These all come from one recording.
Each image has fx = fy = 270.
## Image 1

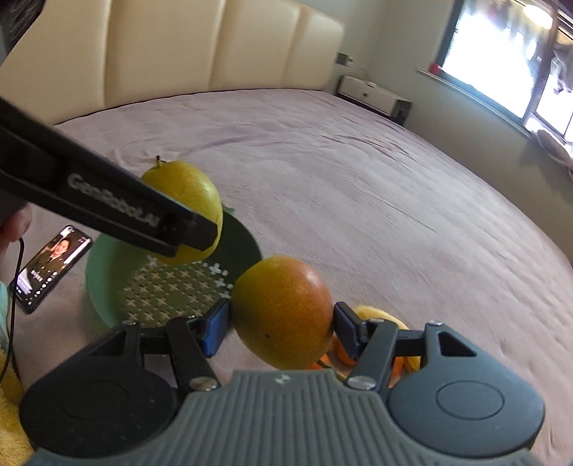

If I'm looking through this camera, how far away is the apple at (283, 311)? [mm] 120
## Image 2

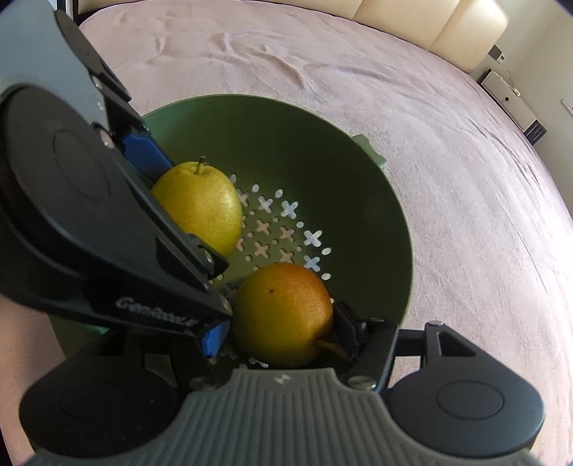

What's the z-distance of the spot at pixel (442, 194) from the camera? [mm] 332
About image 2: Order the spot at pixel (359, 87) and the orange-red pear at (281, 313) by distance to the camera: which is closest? orange-red pear at (281, 313)
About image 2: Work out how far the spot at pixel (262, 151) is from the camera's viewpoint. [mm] 205
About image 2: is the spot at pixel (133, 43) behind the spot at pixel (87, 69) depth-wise yep
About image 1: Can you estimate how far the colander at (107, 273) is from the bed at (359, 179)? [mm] 612
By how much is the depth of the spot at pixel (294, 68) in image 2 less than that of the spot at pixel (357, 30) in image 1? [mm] 1192
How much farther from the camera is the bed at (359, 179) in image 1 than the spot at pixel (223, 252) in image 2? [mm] 537
